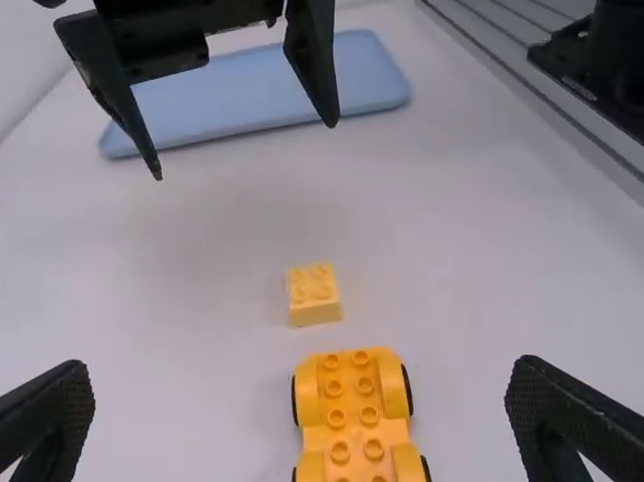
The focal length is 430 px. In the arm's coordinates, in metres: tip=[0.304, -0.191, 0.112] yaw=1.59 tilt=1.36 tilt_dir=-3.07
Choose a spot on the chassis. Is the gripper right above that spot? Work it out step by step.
Chassis: pixel (360, 421)
Going straight down, the gripper lands: below the image
Error right in the image: about 0.003 m
Error up in the image: about 0.053 m
Image right, in the arm's axes = (cos(yaw), sin(yaw)) = (cos(1.59), sin(1.59)) = (-0.019, 1.000)
Image up, in the arm's axes = (-sin(yaw), cos(yaw)) = (-1.000, -0.019)
Move = error right * image right + error up * image up = 0.003 * (-0.019, 1.000) + 0.053 * (-1.000, -0.019) = (-0.053, 0.002) m
Goal = tip + move = (0.304, -0.191) + (-0.053, 0.002) = (0.251, -0.189) m
Length of the move = sqrt((-0.053)^2 + 0.002^2) = 0.053 m
Lined up (within 0.02 m)? 0.053 >= 0.02, so no
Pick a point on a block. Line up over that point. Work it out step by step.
Block: pixel (314, 294)
Going straight down, the gripper lands: below the image
Error right in the image: about -0.018 m
Error up in the image: about 0.141 m
Image right, in the arm's axes = (cos(yaw), sin(yaw)) = (cos(1.59), sin(1.59)) = (-0.019, 1.000)
Image up, in the arm's axes = (-sin(yaw), cos(yaw)) = (-1.000, -0.019)
Move = error right * image right + error up * image up = -0.018 * (-0.019, 1.000) + 0.141 * (-1.000, -0.019) = (-0.141, -0.021) m
Goal = tip + move = (0.304, -0.191) + (-0.141, -0.021) = (0.163, -0.212) m
Length of the move = sqrt((-0.141)^2 + (-0.021)^2) = 0.143 m
Already lined up (within 0.02 m)? 0.143 >= 0.02, so no
